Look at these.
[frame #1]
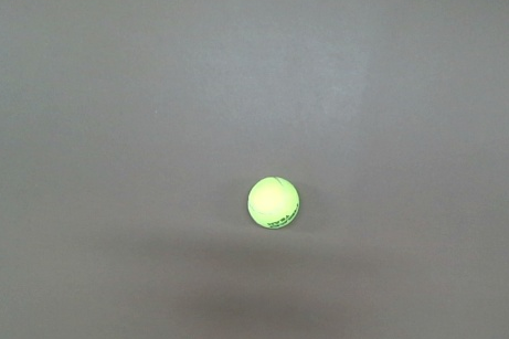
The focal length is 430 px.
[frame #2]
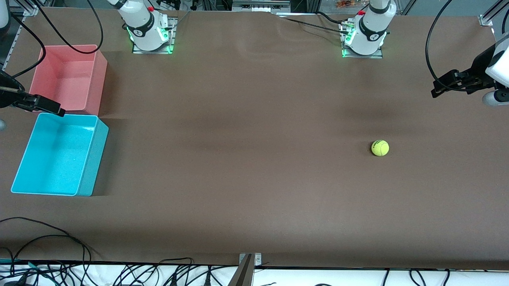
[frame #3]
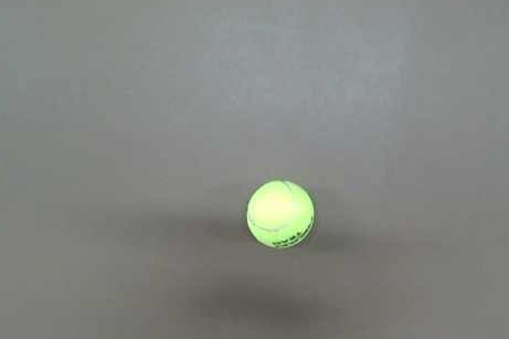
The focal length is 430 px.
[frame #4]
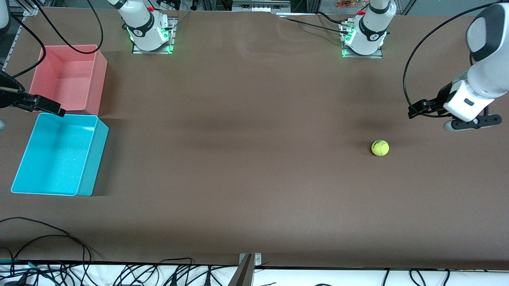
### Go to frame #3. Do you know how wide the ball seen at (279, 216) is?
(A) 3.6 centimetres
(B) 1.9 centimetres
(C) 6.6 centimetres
(C)

